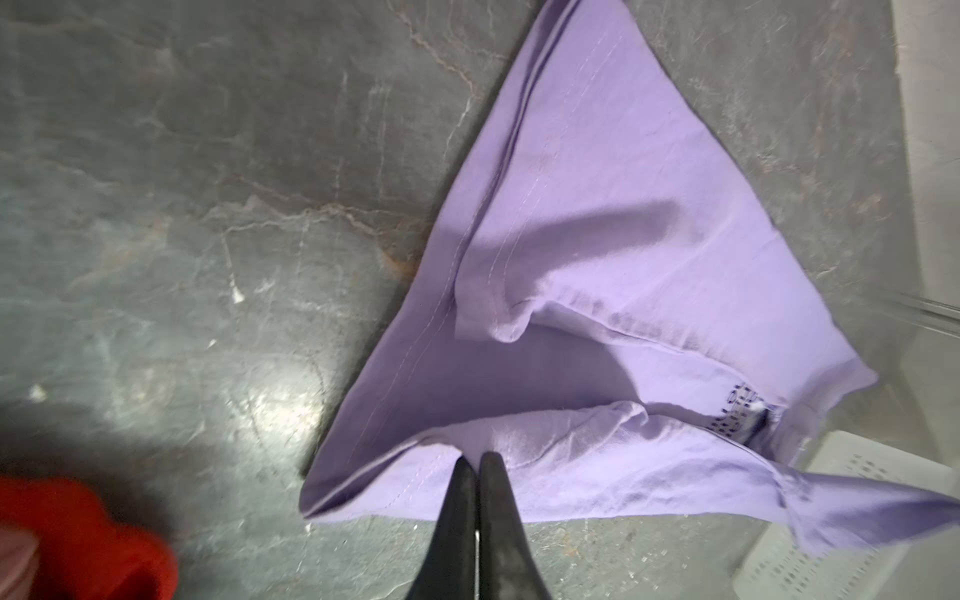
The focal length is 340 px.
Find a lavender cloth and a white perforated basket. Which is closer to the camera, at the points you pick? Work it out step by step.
Lavender cloth: pixel (615, 311), depth ~ 17.9 cm
White perforated basket: pixel (778, 573), depth ~ 48.5 cm
Compare the depths: 17.9 < 48.5
Closer: lavender cloth
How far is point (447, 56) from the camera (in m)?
0.109
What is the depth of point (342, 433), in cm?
13.7
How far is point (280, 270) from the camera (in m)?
0.108
